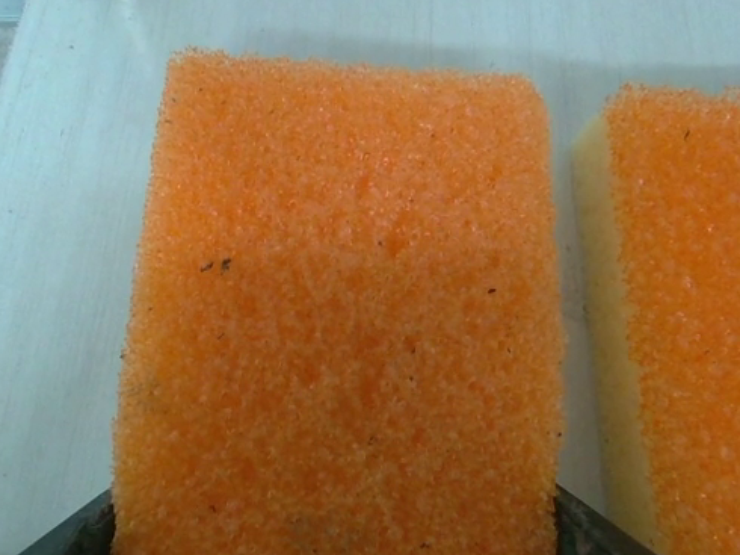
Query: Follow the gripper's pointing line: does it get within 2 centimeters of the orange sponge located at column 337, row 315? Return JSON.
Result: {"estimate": false}
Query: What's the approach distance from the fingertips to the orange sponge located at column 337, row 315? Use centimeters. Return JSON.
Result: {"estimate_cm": 0.8}
